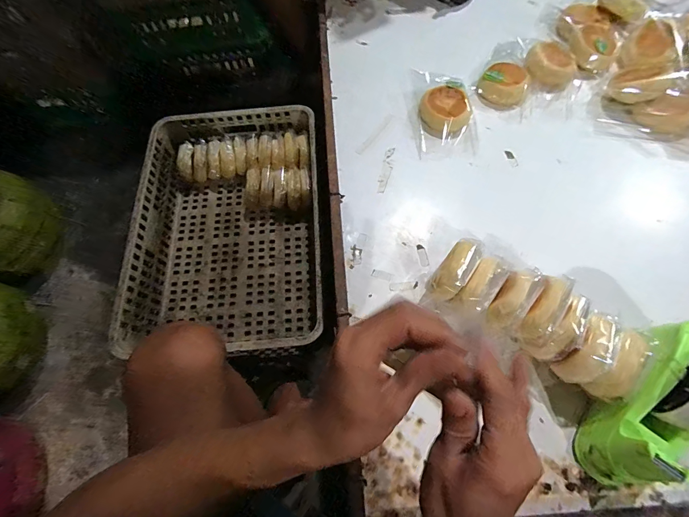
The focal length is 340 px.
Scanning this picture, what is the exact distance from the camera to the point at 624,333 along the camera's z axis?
0.407m

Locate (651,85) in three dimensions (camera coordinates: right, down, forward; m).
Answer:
(0.553, -0.311, 0.618)

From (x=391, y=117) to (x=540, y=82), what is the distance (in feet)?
0.971

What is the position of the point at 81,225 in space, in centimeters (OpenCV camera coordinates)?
(-75.1, -9.3, 97.5)

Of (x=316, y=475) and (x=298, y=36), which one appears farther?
(x=298, y=36)

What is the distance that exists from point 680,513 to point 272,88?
1.308 meters

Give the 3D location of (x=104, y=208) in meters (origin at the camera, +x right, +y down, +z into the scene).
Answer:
(-0.718, -0.149, 1.025)

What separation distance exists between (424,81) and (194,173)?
626 mm

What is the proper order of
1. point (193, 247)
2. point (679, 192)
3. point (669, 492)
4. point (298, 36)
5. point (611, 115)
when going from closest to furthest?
1. point (669, 492)
2. point (679, 192)
3. point (611, 115)
4. point (193, 247)
5. point (298, 36)

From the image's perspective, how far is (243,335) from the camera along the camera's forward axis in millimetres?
785

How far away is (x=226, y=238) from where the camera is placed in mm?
896

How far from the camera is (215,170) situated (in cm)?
92.0

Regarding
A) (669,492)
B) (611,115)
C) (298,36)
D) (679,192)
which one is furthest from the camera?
(298,36)

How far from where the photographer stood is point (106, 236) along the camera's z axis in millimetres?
1042

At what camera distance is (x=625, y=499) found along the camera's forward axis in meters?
0.403

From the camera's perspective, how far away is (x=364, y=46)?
76.4cm

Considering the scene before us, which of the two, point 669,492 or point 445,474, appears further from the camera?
point 669,492

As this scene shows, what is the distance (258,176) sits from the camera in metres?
0.866

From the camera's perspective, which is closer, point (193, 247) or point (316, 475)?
point (316, 475)

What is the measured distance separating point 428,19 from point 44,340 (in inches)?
45.86

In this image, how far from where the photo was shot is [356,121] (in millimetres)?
669

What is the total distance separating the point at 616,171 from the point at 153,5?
1194mm

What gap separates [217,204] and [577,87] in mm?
866
